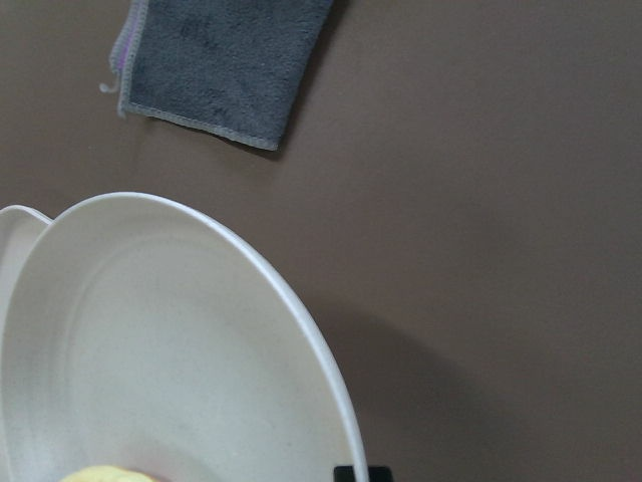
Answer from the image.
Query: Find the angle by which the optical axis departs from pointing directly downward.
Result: 20 deg
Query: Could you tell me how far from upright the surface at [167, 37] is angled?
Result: 87 deg
